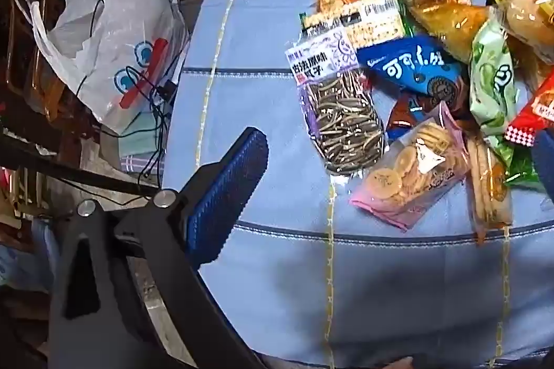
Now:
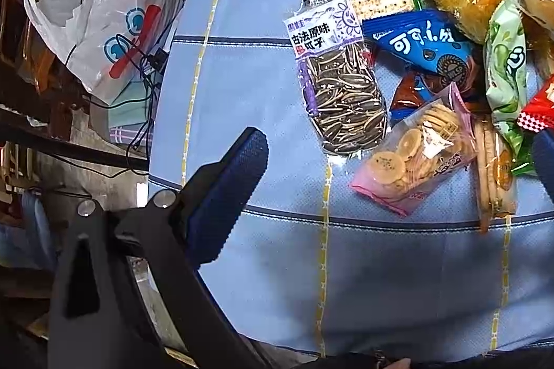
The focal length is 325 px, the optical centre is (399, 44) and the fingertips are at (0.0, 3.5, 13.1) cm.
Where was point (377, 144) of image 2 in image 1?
[376, 162]
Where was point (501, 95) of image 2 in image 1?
[485, 110]
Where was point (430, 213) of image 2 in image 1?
[430, 227]
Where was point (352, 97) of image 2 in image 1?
[350, 120]
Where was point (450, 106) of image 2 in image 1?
[441, 124]
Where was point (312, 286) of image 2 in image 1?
[320, 300]
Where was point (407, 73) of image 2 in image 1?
[401, 95]
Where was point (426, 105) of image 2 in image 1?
[419, 124]
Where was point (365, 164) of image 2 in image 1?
[365, 181]
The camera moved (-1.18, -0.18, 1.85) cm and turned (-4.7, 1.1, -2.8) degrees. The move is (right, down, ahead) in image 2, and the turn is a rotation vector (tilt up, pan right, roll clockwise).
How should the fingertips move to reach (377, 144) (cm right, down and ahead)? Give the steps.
In image 1: (376, 162)
Lens distortion: too large to triangulate
Depth by eye ≈ 26.3 cm
Right of the camera ≈ -1.8 cm
Down from the camera ≈ 8.4 cm
Offset = (right, down, depth) - fingertips = (-1.8, 8.4, 26.3) - (0.0, 3.5, 13.1) = (-1.8, 4.9, 13.2) cm
Would closing now pinch that exact spot? no
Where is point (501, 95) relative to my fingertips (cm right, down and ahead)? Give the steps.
In image 1: (485, 110)
Lens distortion: small
Without the rotation = (485, 110) rotated by (4.7, -1.1, 2.8) degrees = (475, 86)
Parallax in x = 475 - 501 = -26 px
Pixels from centre = 475 - 399 = 76 px
Depth = (focal length · move right - pixels from centre · move ahead) / parallax = (325 · (-1.18) - 76 · 1.85) / (-26) = (-383.5 - 140.6) / (-26) = -524.1 / (-26) = 20.2 cm
Right of the camera ≈ 6.6 cm
Down from the camera ≈ 3.3 cm
Offset = (right, down, depth) - fingertips = (6.6, 3.3, 20.2) - (0.0, 3.5, 13.1) = (6.6, -0.2, 7.1) cm
Would closing now pinch that exact spot? no
